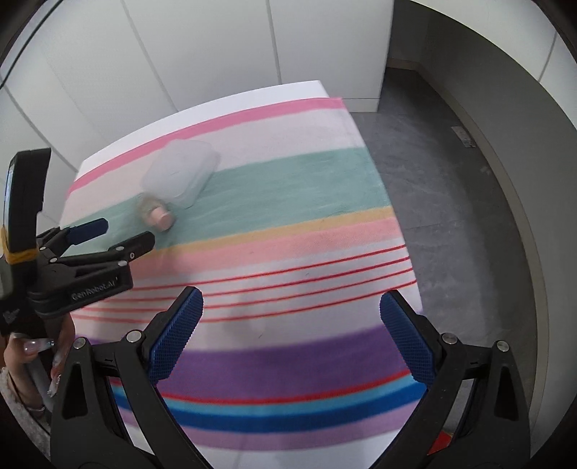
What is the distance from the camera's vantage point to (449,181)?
0.729 m

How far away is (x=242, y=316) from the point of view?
0.603ft

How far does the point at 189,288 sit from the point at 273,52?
0.843 m

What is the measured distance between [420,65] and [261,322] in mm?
1759

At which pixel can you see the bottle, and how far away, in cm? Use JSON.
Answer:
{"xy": [157, 214], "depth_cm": 21.2}

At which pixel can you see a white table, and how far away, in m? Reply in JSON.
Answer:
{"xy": [252, 96], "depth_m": 0.313}

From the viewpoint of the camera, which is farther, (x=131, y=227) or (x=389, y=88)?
(x=389, y=88)

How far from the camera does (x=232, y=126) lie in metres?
0.285

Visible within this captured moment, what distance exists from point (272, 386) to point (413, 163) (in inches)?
35.26

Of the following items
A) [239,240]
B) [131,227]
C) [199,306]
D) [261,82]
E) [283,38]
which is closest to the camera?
[199,306]

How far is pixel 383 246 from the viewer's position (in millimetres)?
197

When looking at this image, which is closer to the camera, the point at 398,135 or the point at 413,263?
the point at 413,263

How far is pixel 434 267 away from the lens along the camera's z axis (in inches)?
24.02

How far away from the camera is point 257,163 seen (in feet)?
0.821

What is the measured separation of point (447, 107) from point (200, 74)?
1.307 metres

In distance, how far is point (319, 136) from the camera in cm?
26.0

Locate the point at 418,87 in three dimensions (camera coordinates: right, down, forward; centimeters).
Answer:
(79.7, -87.1, 100.8)

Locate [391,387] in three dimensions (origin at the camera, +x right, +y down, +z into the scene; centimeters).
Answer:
(8.9, 14.0, 14.4)

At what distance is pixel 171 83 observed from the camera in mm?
651
